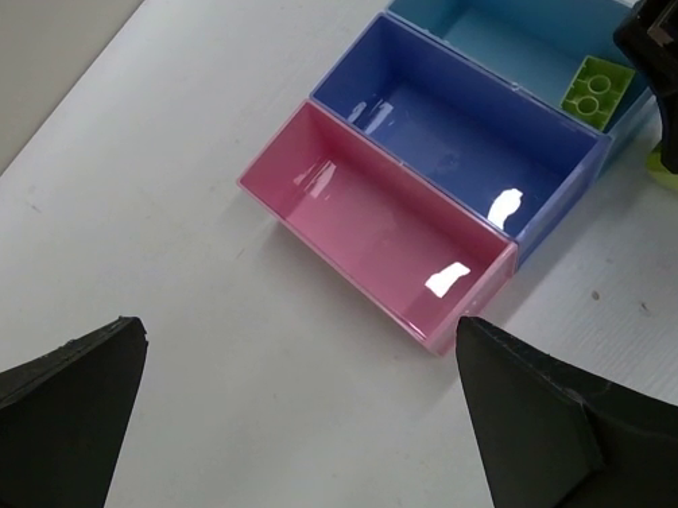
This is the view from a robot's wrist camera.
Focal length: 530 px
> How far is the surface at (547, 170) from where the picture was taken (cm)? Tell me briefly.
Relative to the camera, the surface at (547, 170) sits at a depth of 35.8 cm.
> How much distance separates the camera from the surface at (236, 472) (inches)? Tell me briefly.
Relative to the camera, the surface at (236, 472) sits at a depth of 14.5 in.
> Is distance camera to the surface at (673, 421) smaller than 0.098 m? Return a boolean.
True
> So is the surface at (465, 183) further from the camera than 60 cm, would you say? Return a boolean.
False
